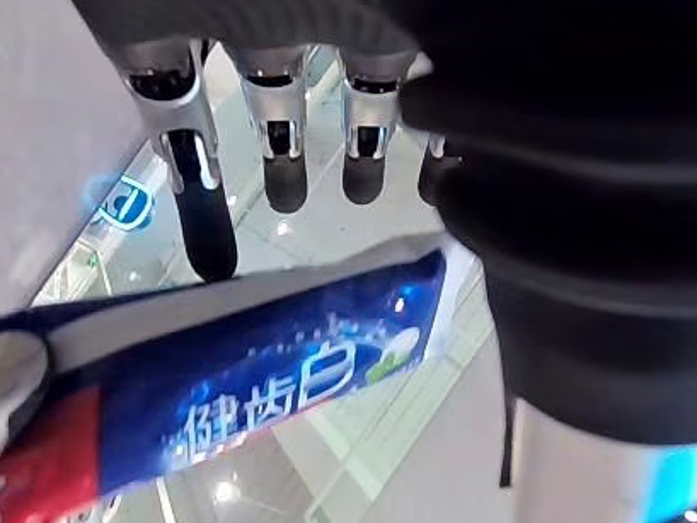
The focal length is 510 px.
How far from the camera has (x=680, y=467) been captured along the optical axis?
8.4cm

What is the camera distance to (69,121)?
1.597 feet

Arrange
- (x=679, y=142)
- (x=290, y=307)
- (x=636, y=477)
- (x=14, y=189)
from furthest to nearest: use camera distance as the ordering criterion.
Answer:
(x=14, y=189) → (x=290, y=307) → (x=636, y=477) → (x=679, y=142)

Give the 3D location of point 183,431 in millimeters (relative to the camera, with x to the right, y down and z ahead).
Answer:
(-35, 36, 107)

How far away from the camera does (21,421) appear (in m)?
0.090

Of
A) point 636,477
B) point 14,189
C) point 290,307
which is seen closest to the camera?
point 636,477

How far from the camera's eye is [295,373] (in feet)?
0.393

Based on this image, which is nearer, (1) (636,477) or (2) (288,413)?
(1) (636,477)

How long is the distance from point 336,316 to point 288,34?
6.6 centimetres

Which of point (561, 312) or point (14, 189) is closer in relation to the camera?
point (561, 312)

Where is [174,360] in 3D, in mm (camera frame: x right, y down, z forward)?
(-36, 21, 106)

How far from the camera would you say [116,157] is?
518 millimetres

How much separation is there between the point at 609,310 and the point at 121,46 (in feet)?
0.251

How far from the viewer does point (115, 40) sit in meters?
0.073

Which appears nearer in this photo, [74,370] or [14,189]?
[74,370]

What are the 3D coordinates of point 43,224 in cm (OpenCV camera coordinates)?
(-29.8, -3.6, 50.4)

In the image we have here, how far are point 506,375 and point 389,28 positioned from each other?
0.197ft

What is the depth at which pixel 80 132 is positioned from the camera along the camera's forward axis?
19.46 inches

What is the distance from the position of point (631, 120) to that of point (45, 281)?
1.896 feet

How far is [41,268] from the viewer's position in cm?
51.5

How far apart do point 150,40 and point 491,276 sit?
0.059 meters

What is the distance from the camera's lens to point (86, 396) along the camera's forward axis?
9.8 centimetres
